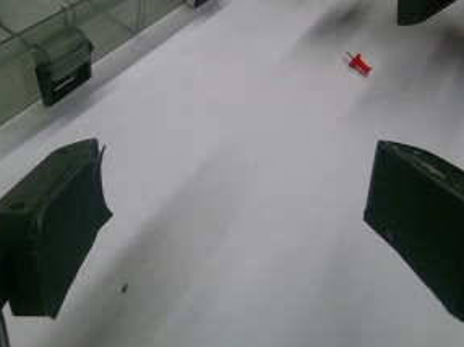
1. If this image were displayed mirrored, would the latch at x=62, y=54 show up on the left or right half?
Right.
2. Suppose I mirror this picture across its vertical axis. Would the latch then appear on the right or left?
Right.
